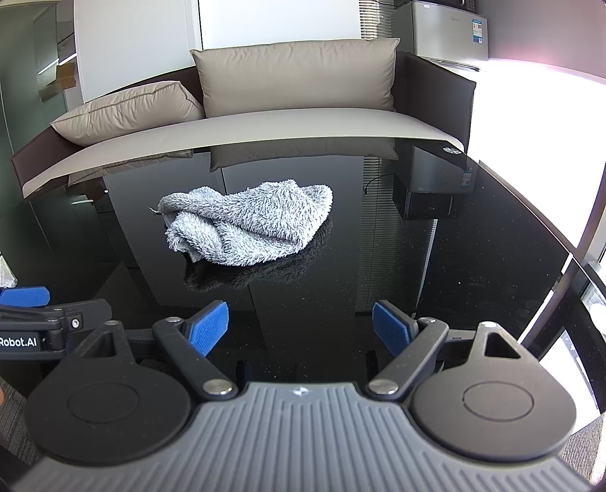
Input: Give a pixel on the towel, and its distance along the optical axis in cm.
Output: (250, 223), 24 cm
